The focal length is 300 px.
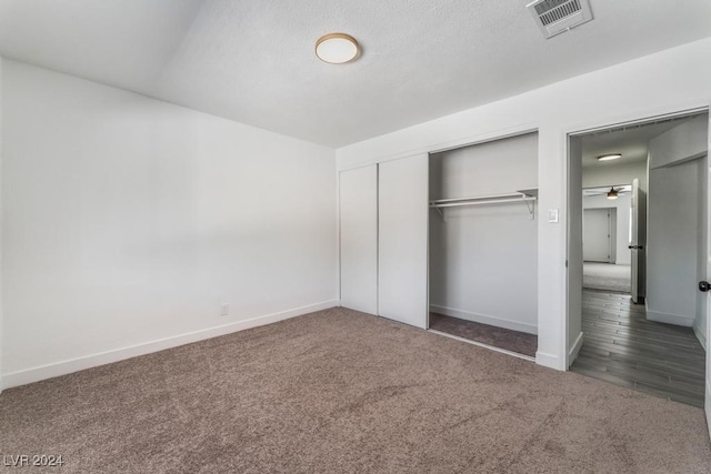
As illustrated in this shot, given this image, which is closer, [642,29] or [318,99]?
[642,29]

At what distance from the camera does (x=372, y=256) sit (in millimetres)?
4305

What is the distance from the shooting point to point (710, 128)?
5.92 ft

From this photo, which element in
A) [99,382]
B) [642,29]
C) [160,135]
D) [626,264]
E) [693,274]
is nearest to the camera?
[642,29]

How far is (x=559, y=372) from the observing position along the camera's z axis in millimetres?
2543

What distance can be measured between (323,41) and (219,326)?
3072 millimetres

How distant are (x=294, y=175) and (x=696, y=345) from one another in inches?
196

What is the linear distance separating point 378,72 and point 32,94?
277 centimetres

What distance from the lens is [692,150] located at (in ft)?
11.3

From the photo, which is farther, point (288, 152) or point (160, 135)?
point (288, 152)

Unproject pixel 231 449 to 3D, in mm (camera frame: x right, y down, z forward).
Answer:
(-696, 1192, 1678)

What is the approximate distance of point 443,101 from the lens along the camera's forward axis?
2.99m

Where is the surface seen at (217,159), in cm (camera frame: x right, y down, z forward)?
(-159, -89, 343)

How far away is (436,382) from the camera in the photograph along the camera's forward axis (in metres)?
2.40

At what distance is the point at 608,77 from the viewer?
235 cm

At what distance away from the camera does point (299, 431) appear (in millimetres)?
1830

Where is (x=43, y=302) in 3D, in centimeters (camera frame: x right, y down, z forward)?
(-254, 53, 243)

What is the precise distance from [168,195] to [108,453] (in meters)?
2.23

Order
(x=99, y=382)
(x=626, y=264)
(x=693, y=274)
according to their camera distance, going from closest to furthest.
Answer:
1. (x=99, y=382)
2. (x=693, y=274)
3. (x=626, y=264)

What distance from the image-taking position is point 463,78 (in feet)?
8.30

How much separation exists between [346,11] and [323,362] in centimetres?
270

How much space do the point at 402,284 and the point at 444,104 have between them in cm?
219
